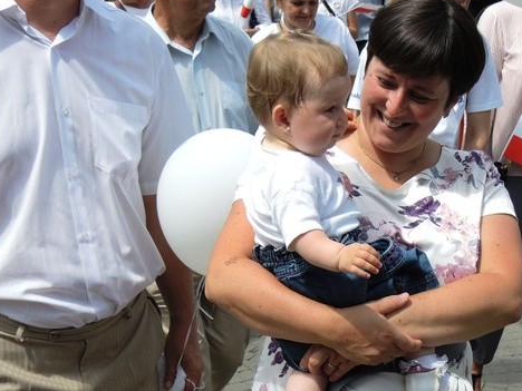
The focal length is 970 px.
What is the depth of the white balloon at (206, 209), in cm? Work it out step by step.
Edges: (240, 129), (189, 269)
Physical span ≈ 39.1 cm
Span in pixels = sqrt((240 - 189)^2 + (269 - 129)^2) = 149 px
Distance = focal length * physical span / span in pixels = 970 * 39.1 / 149 = 254.5 cm
